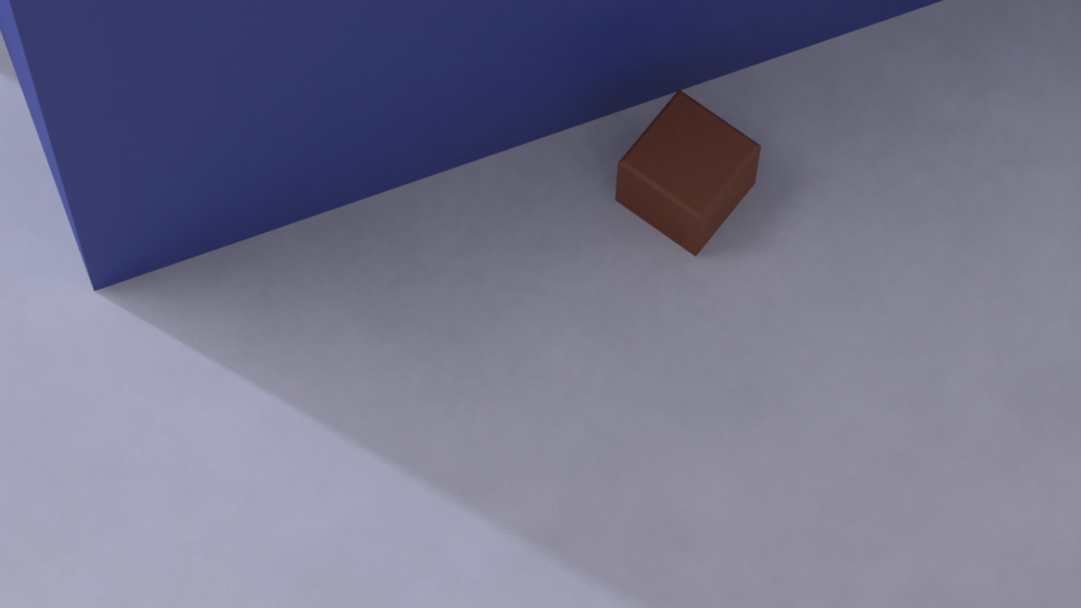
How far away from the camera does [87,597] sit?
1.107 metres

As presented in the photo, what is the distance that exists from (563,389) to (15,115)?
0.669 feet

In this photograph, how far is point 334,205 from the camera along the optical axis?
45.43 inches

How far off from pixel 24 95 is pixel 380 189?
0.123m

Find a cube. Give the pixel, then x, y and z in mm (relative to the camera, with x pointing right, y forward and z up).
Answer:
(687, 172), at (47, 1127, 42)

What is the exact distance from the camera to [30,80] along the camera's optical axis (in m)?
1.015

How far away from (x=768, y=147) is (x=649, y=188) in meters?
0.057

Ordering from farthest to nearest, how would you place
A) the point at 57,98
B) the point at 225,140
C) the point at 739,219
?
the point at 739,219 → the point at 225,140 → the point at 57,98

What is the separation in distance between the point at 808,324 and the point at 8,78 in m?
0.276

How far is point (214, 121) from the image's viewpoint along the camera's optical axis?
1.063m

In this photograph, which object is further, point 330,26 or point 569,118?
point 569,118

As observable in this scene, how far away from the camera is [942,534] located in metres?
1.118

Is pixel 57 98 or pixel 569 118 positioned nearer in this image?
pixel 57 98

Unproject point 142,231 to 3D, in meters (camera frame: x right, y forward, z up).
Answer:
(-0.125, 1.117, 0.023)

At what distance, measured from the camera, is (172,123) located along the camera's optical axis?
1.055 meters

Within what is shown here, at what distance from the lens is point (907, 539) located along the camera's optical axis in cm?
111.7

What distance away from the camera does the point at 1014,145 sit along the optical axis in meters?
1.167

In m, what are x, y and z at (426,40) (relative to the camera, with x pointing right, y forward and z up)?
(-0.034, 1.067, 0.079)
